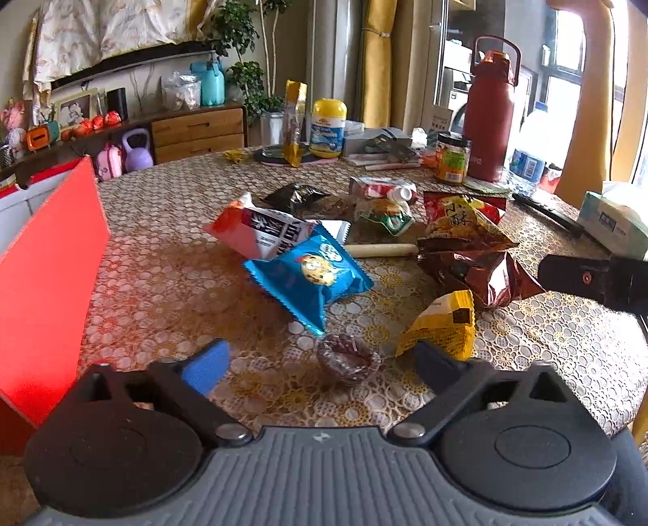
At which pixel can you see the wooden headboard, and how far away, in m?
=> I can't answer that: there isn't a wooden headboard in the photo.
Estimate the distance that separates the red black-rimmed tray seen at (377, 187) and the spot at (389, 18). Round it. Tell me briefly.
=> This photo doesn't show any red black-rimmed tray.
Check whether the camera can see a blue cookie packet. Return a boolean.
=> True
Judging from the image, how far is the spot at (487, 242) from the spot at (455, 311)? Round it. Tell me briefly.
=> I'd say 0.13 metres.
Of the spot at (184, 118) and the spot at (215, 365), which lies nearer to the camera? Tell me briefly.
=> The spot at (215, 365), it seems.
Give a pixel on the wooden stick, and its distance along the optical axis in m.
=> (381, 250), 0.27 metres
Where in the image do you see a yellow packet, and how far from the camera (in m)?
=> (442, 328), 0.17 metres
